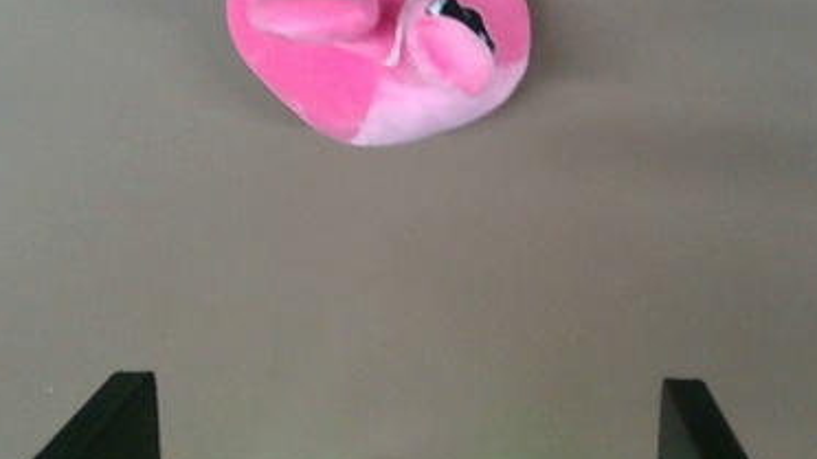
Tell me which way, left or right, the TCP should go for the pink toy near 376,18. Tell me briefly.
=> Going by the photo, left.
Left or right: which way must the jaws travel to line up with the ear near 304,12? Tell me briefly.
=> Confirmed: left.
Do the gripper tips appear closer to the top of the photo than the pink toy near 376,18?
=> No.
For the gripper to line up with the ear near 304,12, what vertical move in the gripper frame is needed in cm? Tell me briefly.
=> A correction of 8.8 cm up.
